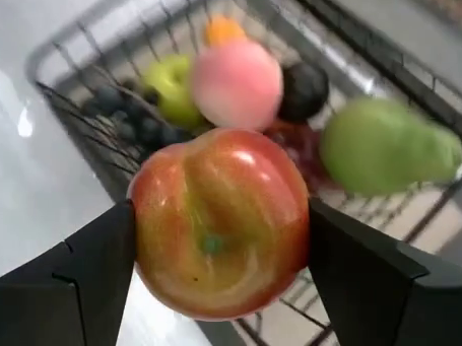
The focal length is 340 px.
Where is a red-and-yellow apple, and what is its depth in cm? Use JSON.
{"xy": [220, 221], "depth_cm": 9.6}
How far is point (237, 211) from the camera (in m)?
0.093
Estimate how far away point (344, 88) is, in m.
0.390
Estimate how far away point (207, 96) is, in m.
0.274
